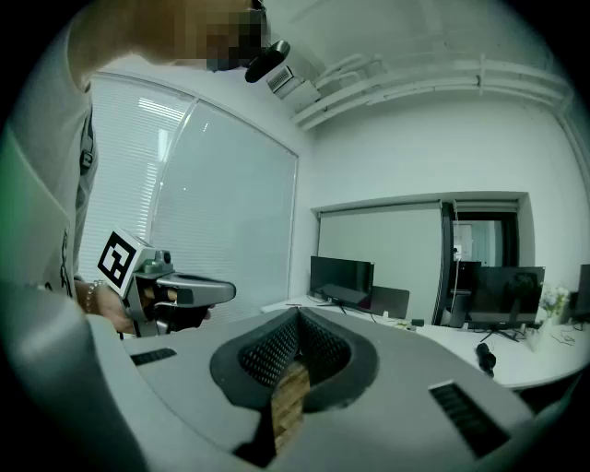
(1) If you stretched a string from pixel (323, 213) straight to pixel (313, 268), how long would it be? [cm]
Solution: ~76.8 cm
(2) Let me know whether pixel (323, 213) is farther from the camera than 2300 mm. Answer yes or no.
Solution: no
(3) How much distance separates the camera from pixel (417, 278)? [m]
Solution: ~1.010 m
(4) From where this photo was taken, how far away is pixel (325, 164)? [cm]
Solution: ~169.8 cm
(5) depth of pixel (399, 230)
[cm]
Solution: ~117.4 cm
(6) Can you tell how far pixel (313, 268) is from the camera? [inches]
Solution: ~57.6 in
